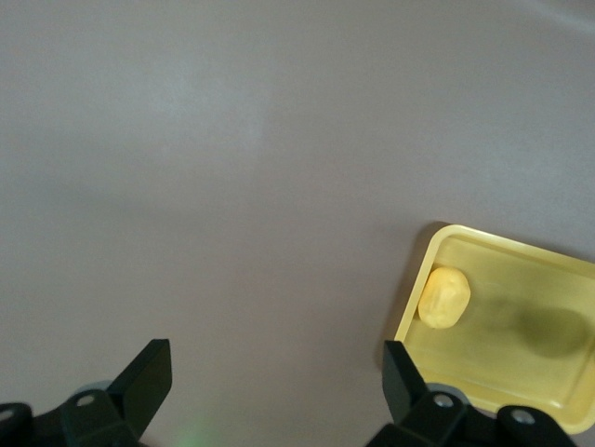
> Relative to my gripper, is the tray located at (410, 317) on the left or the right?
Right.
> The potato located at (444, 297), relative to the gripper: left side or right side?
Right, I think.
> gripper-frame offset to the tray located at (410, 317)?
In the end effector's own frame, reaching the tray located at (410, 317) takes a move of 17.6 centimetres to the right, 10.6 centimetres down and 37.1 centimetres forward.
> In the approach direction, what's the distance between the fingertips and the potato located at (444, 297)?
34.1 centimetres from the fingertips.
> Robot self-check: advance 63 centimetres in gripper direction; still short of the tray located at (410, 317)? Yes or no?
no
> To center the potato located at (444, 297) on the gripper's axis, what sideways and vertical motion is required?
Go 21.5 centimetres to the right and 6.7 centimetres down.
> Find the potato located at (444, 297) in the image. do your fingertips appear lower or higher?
In the image, the fingertips appear lower than the potato located at (444, 297).
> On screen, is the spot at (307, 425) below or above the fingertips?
The spot at (307, 425) appears below the fingertips in the picture.
